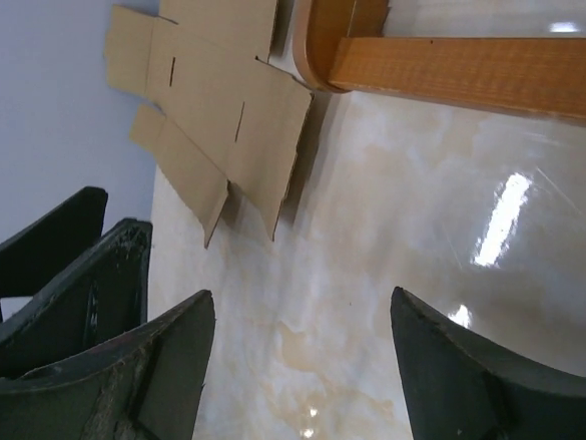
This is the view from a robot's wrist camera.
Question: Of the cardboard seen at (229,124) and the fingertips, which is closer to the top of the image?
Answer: the cardboard seen at (229,124)

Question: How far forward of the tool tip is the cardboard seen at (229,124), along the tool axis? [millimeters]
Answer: 182

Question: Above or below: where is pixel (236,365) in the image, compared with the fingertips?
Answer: below

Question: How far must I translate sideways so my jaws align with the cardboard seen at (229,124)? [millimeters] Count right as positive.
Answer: -60

